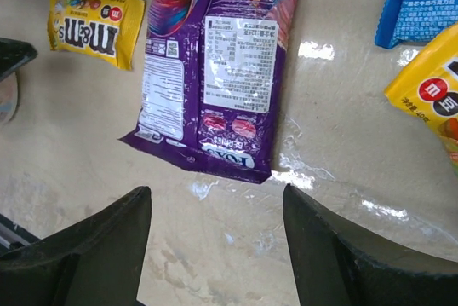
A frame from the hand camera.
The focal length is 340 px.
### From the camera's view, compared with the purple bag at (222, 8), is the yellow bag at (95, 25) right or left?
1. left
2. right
1. left

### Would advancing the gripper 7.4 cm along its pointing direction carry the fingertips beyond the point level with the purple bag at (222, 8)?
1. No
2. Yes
1. No

